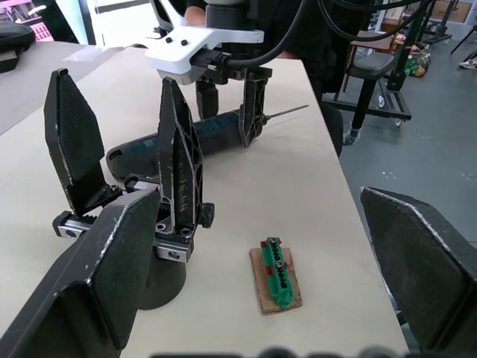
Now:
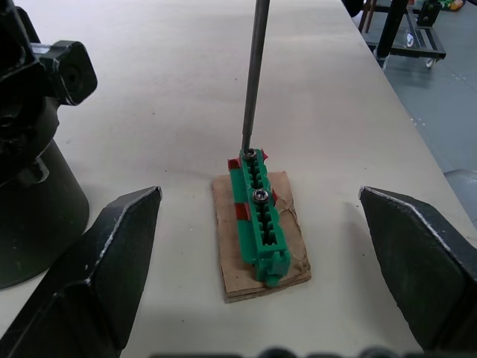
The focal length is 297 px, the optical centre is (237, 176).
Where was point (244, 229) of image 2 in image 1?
[271, 280]
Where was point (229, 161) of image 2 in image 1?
[261, 242]
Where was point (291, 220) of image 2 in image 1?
[292, 275]
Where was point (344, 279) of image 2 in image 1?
[318, 305]
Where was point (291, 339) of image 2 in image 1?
[294, 332]
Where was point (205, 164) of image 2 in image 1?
[243, 241]
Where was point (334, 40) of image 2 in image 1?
[315, 147]
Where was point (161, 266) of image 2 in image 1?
[229, 298]
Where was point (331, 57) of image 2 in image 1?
[313, 163]
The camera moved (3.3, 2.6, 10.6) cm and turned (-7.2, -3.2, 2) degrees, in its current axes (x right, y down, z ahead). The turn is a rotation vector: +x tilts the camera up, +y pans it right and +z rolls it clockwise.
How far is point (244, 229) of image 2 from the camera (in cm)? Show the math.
Same point in image 1: (271, 280)
Lens distortion: small
Corrected for the turn = (271, 280) rotated by (7.2, 3.2, -2) degrees = (289, 239)
Shift in x = 289 - 244 = 45 px
Pixels from centre = 289 - 237 = 52 px
Depth = (focal length * move right - pixels from centre * move ahead) / shift = (297 * 3.3 - 52 * 10.6) / 45 = (980.1 - 551.2) / 45 = 428.9 / 45 = 9.5 cm
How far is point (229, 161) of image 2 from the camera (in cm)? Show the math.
Same point in image 1: (261, 242)
Lens distortion: small
Corrected for the turn = (261, 242) rotated by (7.2, 3.2, -2) degrees = (279, 203)
Shift in x = 279 - 229 = 50 px
Pixels from centre = 279 - 237 = 42 px
Depth = (focal length * move right - pixels from centre * move ahead) / shift = (297 * 3.3 - 42 * 10.6) / 50 = (980.1 - 445.2) / 50 = 534.9 / 50 = 10.7 cm
